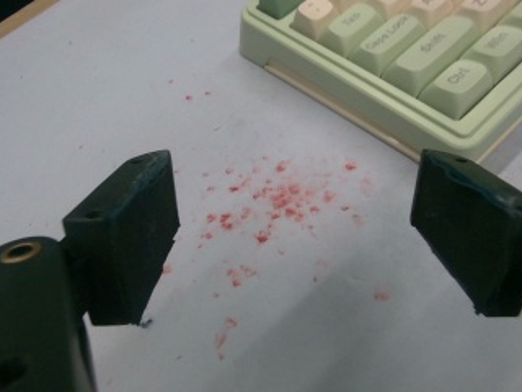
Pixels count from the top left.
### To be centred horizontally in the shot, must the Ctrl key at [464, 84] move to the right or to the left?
left

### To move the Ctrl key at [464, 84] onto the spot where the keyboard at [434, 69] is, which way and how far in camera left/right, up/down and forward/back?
0.7 centimeters left, 0.9 centimeters up, 0.9 centimeters forward

